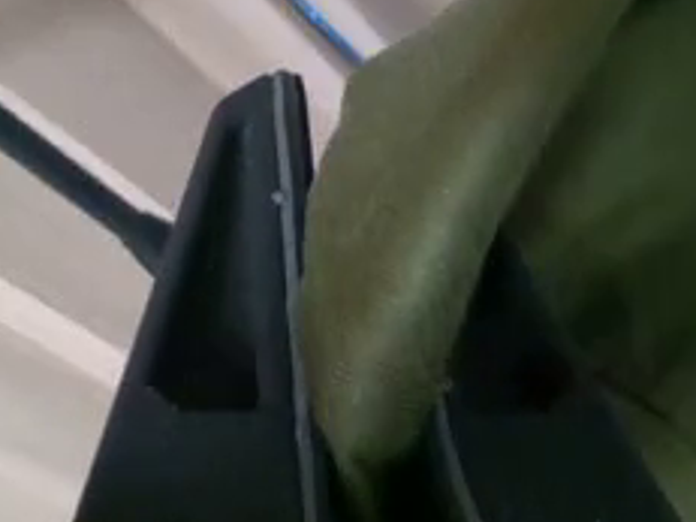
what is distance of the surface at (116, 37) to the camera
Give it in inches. 31.0
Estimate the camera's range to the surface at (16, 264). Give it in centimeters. 89.2
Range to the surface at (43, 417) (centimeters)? 112.0
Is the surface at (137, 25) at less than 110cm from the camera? Yep.
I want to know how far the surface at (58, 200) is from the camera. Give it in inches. 35.6
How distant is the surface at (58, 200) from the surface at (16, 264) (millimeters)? 71
